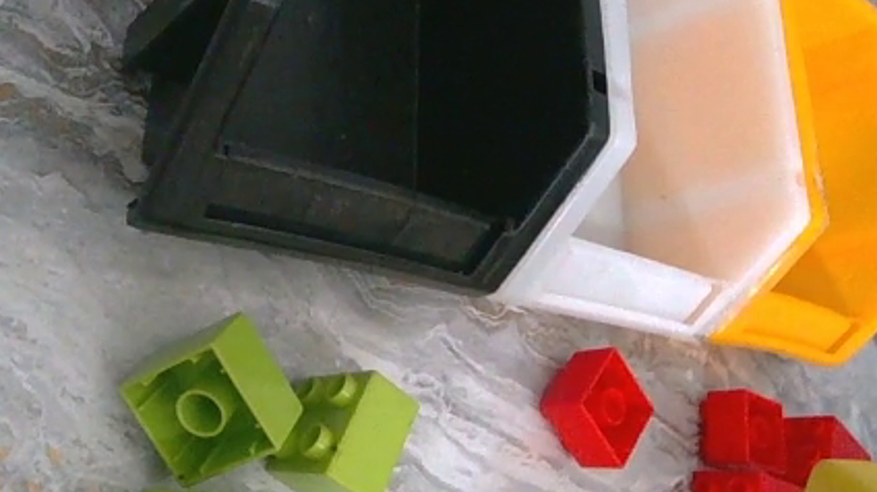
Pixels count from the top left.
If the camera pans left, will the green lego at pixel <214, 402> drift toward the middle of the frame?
yes

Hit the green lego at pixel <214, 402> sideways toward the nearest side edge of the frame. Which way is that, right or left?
left

